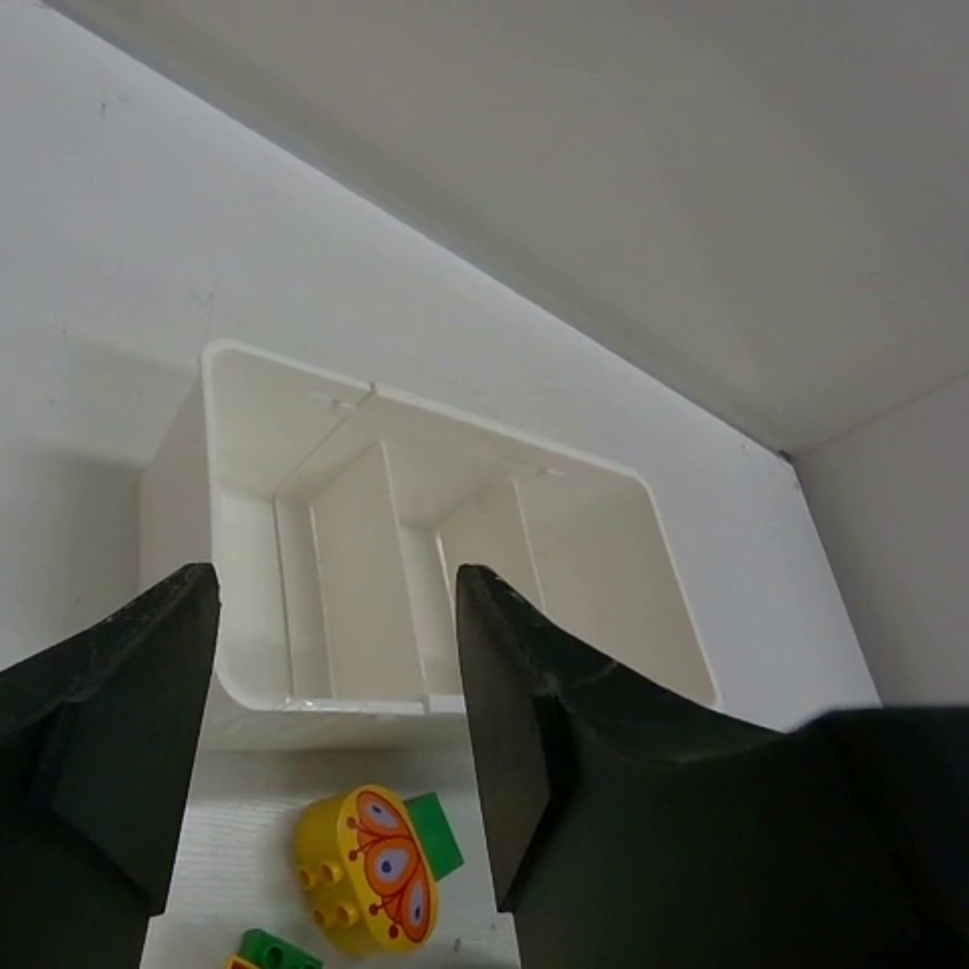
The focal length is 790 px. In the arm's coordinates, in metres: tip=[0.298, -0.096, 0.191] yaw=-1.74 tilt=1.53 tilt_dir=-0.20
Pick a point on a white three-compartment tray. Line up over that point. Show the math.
White three-compartment tray: at (614, 477)
Spot straight below the gripper: (46, 803)
Offset right in the picture ≈ 0.239 m
Offset up in the picture ≈ 0.193 m
Picture right, in the arm's axes = (cos(yaw), sin(yaw)) = (cos(-1.74), sin(-1.74)) = (-0.168, -0.986)
Picture up, in the arm's axes = (-sin(yaw), cos(yaw)) = (0.986, -0.168)
Move = offset right · picture right + offset up · picture up = 0.239 · (-0.168, -0.986) + 0.193 · (0.986, -0.168) = (0.150, -0.268) m
Goal = tip + move = (0.298, -0.096) + (0.150, -0.268) = (0.448, -0.364) m
Distance to move = √(0.150² + (-0.268)²) = 0.307 m
Lined up already (within 0.02 m)? 0.307 ≥ 0.02, so no
